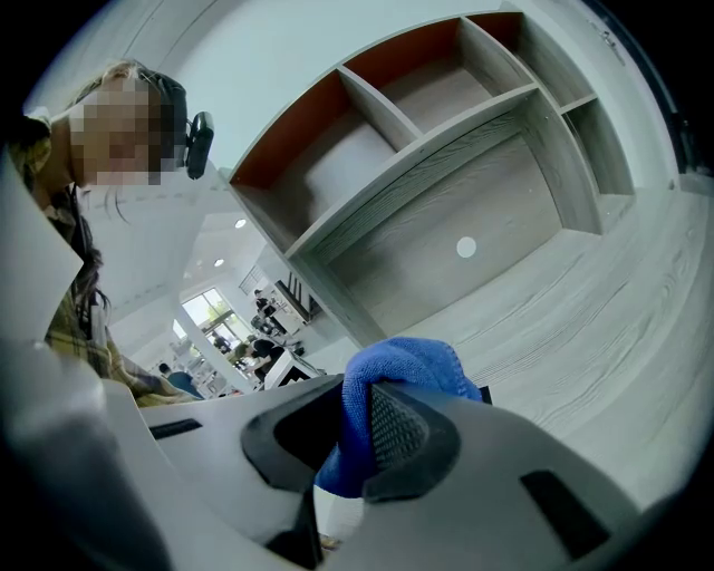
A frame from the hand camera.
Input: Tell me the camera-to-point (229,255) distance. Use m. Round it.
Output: 3.2 m
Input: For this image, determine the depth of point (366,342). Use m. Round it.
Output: 0.4 m
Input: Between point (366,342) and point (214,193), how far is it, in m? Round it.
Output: 2.7 m
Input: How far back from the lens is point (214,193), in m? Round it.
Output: 1.6 m
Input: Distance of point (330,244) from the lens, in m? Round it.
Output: 0.4 m
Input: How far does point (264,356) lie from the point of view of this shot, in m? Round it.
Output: 2.2 m
